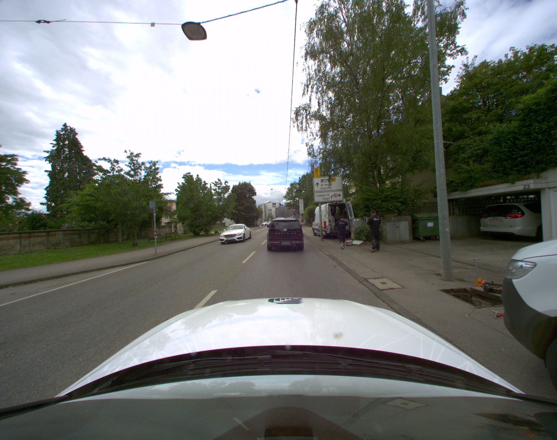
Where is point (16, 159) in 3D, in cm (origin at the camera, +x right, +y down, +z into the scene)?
(-4089, -903, 3206)

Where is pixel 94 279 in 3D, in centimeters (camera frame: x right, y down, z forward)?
(-602, 192, 668)

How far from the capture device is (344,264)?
6928 mm

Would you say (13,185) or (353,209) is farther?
(13,185)

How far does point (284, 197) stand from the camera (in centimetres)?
5452

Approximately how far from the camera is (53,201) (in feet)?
114

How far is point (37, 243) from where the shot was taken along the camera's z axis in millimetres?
13359

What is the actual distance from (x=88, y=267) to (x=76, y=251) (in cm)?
669

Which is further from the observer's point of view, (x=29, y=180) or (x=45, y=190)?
(x=45, y=190)

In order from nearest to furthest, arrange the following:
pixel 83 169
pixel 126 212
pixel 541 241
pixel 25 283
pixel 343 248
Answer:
1. pixel 541 241
2. pixel 25 283
3. pixel 343 248
4. pixel 126 212
5. pixel 83 169

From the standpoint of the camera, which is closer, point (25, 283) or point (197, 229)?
point (25, 283)

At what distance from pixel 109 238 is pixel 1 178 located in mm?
26675

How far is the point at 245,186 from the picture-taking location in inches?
2037

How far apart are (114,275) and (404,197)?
13.2 metres

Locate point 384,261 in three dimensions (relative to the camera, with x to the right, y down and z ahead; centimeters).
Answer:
(343, 140, 697)

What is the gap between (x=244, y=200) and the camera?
5077cm

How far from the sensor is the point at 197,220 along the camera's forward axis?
24103 mm

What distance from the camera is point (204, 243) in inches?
667

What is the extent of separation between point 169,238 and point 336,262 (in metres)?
20.7

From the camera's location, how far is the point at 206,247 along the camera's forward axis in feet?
46.0

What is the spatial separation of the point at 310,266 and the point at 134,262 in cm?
804

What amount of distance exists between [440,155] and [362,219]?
302 inches

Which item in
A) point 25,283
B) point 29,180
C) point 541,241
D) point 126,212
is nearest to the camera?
point 541,241
